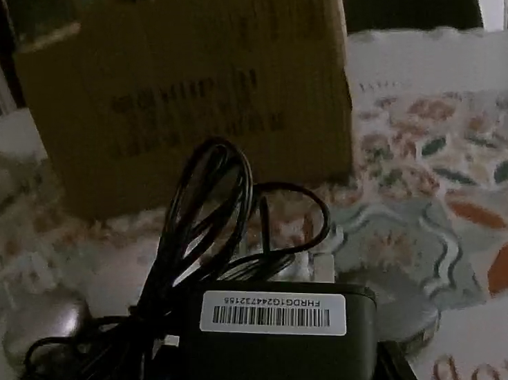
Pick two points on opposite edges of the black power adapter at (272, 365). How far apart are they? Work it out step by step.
Actual size: about 4.7 cm
Edges: (179, 363), (375, 368)
Size in the image = sqrt((375 - 179)^2 + (368 - 363)^2) = 196 px
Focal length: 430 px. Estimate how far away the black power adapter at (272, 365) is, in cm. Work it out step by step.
Distance from the camera = focal length * actual size / size in the image = 430 * 4.7 / 196 = 10.3 cm
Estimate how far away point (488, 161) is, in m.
0.308
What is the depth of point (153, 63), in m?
0.245
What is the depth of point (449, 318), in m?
0.207
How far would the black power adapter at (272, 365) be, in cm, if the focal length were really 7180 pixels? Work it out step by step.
Distance from the camera = focal length * actual size / size in the image = 7180 * 4.7 / 196 = 172.2 cm
